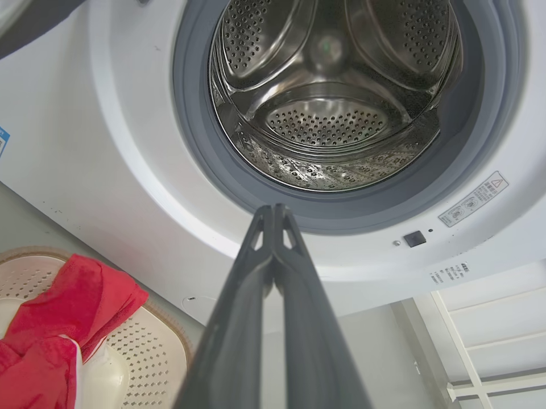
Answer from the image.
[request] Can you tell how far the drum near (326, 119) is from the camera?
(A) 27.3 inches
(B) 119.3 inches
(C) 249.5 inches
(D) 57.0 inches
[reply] A
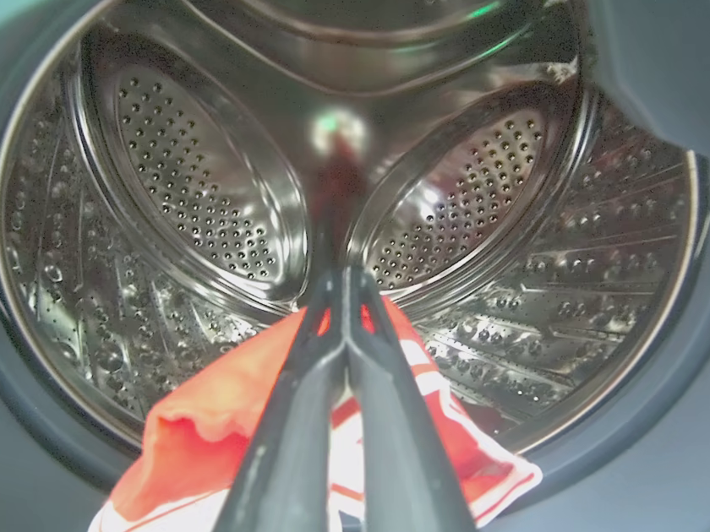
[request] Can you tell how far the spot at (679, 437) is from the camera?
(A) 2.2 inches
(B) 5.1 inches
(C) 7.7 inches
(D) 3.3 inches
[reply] C
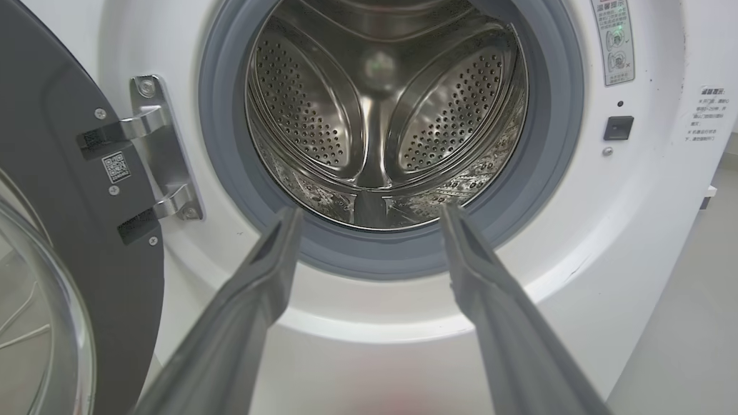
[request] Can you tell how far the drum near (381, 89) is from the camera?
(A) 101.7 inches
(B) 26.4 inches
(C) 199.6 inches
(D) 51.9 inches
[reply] B
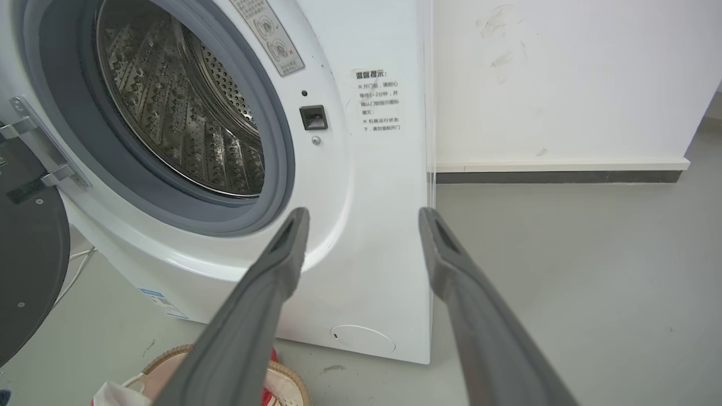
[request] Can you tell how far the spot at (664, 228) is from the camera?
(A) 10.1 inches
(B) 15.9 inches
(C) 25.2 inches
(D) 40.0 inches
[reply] C
